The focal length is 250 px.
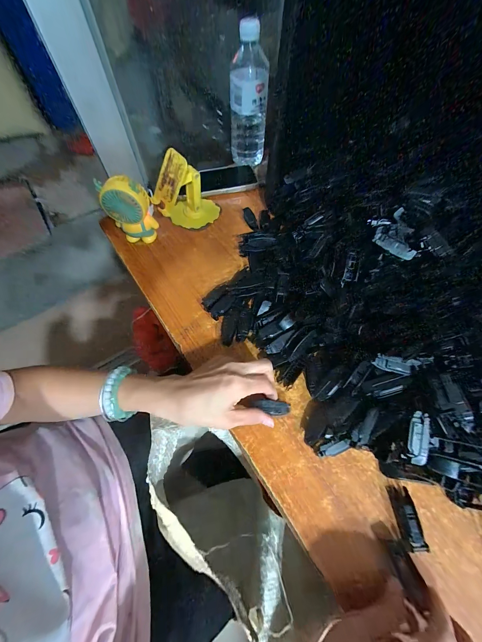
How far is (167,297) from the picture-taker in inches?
14.94

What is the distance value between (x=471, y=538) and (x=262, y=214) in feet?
1.598

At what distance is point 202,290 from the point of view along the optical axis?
1.258 ft

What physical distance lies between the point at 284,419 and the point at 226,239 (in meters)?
0.303

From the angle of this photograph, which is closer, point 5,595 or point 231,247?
point 5,595

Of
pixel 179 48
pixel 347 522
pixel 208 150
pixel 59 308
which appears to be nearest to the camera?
pixel 347 522

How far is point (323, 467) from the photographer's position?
0.277 m

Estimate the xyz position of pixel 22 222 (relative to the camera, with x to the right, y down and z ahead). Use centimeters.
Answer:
(-129.1, -58.8, 141.5)

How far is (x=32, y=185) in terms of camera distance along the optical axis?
1.460 m

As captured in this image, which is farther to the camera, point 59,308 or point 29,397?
point 59,308

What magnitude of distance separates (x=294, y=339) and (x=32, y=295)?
58.84 inches

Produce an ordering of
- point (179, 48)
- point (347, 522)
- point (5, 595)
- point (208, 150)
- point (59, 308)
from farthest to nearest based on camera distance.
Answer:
point (59, 308) → point (208, 150) → point (179, 48) → point (347, 522) → point (5, 595)

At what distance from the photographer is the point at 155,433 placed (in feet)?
1.015

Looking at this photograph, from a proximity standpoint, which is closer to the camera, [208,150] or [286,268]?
[286,268]

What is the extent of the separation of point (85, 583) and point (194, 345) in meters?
0.273

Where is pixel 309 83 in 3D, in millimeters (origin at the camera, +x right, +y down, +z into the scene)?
(119, -415, 416)

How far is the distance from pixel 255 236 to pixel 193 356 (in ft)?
0.757

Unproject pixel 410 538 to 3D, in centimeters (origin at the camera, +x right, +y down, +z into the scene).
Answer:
(15.7, 20.0, 24.1)

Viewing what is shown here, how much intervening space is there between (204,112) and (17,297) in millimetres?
1338

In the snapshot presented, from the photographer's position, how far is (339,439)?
279 mm

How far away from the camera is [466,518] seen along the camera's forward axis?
10.19 inches

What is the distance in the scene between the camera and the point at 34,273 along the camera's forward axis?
1.276 m

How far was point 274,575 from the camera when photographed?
348 millimetres
